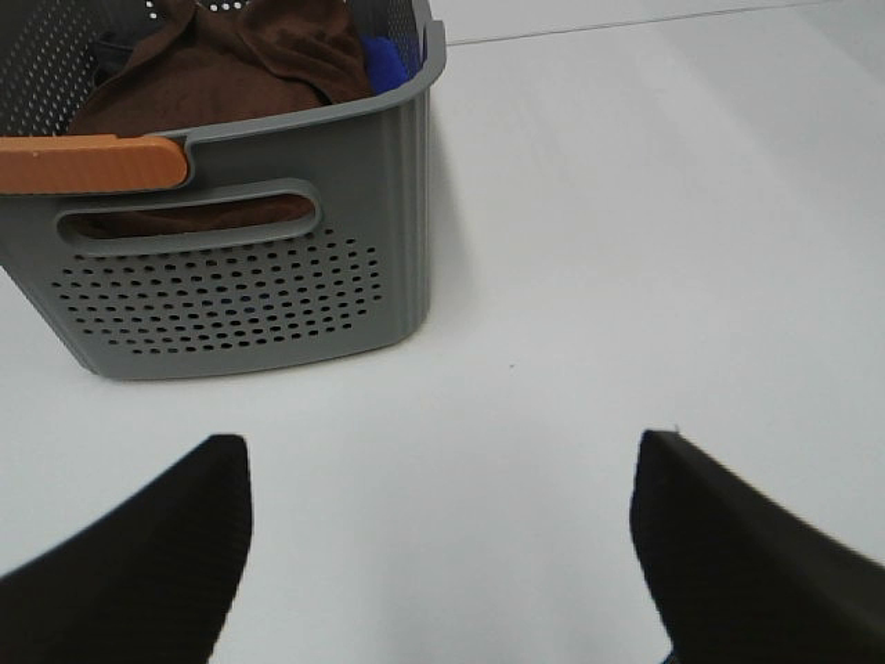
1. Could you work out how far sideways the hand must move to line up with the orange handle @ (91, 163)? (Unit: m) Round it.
Roughly 0.14 m to the left for the orange handle @ (91, 163).
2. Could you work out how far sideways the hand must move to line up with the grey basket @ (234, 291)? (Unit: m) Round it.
Roughly 0.11 m to the left for the grey basket @ (234, 291).
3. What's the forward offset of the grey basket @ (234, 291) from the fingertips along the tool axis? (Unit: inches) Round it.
Around 10 in forward.
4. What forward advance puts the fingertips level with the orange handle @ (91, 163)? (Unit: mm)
Around 186 mm forward.
